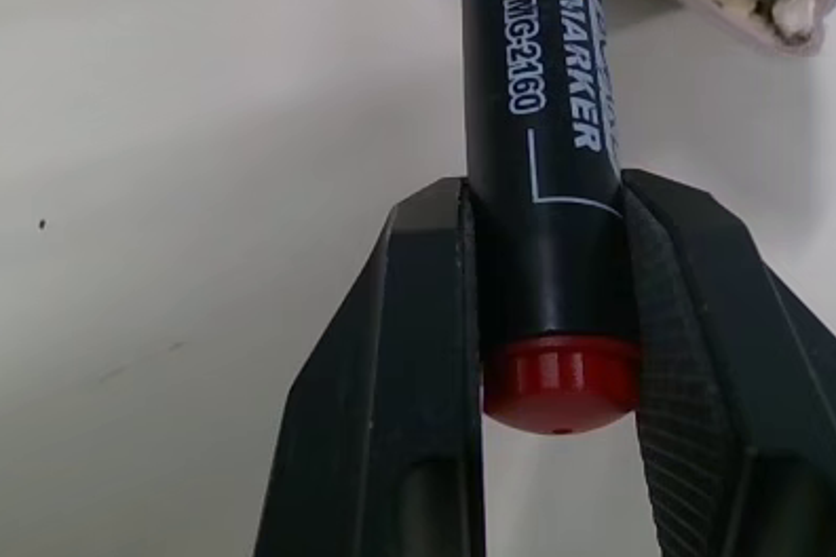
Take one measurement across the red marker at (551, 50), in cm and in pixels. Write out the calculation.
Physical span ≈ 1.7 cm
Edges: (464, 56), (605, 47)
Apparent span = √((605 − 464)² + (56 − 47)²) = 141 px
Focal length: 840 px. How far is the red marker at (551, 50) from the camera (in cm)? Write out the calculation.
Depth = focal length × physical span / apparent span = 840 × 1.7 / 141 = 10.1 cm
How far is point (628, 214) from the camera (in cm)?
8.9
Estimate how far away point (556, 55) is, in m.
0.097
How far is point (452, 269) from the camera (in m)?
0.075
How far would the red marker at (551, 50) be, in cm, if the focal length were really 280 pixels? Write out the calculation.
Depth = focal length × physical span / apparent span = 280 × 1.7 / 141 = 3.4 cm
